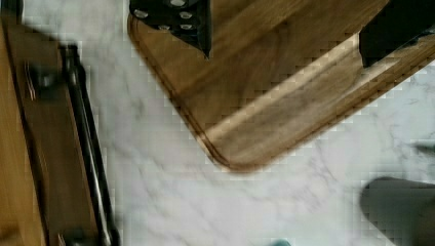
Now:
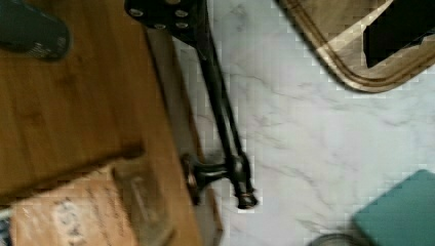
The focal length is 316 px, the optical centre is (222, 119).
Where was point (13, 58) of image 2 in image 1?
out of view
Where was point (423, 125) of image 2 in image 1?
[284, 203]
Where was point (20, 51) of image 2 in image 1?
out of view
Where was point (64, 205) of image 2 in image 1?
out of view
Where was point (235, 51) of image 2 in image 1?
[133, 132]
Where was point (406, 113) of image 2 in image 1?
[270, 192]
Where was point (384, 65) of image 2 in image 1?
[249, 152]
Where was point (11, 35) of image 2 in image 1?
out of view
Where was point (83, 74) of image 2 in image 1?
out of view
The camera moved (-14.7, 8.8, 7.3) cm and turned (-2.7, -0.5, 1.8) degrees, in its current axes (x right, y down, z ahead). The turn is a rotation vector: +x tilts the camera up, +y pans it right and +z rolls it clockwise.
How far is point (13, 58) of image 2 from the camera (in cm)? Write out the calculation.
Match in image 1: out of view, so can't triangulate
Estimated depth: about 30.1 cm
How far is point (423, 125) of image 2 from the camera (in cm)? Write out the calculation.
Match in image 1: (284, 203)
Lens distortion: small
With the camera's turn undone = (284, 203) rotated by (2.7, 0.5, -1.8) degrees = (289, 185)
Shift in x = 289 - 423 = -134 px
Pixels from centre = 289 - 222 = 67 px
Depth = (focal length * move right - pixels from centre * move ahead) / shift = (316 * (-14.7) - 67 * 7.3) / (-134) = (-4645.2 - 489.1) / (-134) = -5134.3 / (-134) = 38.3 cm
